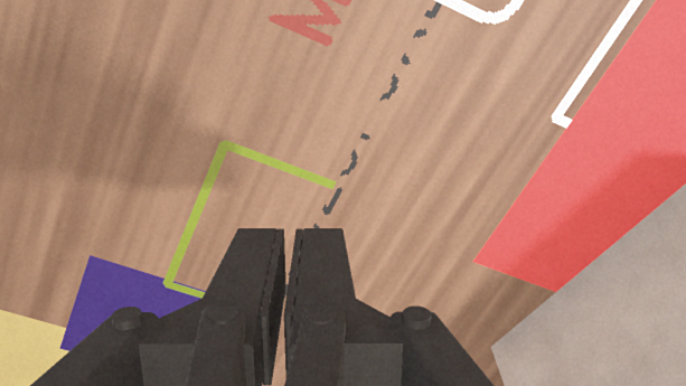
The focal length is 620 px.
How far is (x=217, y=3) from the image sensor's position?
0.495ft

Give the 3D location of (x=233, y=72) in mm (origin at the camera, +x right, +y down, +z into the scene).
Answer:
(-28, -31, 160)

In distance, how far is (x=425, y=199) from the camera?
7.21 inches

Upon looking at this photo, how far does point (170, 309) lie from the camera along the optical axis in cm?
20.0

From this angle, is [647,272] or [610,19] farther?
[647,272]

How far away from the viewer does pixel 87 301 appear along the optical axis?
19.6cm

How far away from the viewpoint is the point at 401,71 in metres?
0.162

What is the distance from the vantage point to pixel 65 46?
15.4 cm

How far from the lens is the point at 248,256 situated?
0.123 metres

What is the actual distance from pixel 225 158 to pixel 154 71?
0.098ft

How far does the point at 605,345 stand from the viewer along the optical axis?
17.7 centimetres

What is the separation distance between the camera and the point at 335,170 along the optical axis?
0.176m

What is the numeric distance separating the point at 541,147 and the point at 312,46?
0.232 ft

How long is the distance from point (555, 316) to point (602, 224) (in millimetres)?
33

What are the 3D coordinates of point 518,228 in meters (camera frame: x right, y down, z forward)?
(0.054, 0.011, 0.190)

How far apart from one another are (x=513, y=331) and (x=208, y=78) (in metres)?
0.130

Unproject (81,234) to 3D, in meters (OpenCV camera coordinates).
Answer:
(-0.077, 0.012, 0.183)

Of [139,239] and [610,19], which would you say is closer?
[610,19]

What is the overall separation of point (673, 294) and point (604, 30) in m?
0.073
